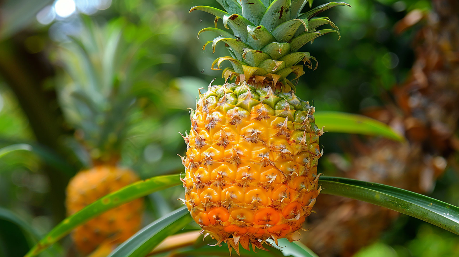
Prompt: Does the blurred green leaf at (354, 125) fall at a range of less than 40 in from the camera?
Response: Yes

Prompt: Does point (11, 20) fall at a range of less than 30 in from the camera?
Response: Yes

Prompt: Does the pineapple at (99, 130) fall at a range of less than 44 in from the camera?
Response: Yes

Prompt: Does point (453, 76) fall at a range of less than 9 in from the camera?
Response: No

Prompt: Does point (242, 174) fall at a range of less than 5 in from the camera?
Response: No

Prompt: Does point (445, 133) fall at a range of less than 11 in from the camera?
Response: No

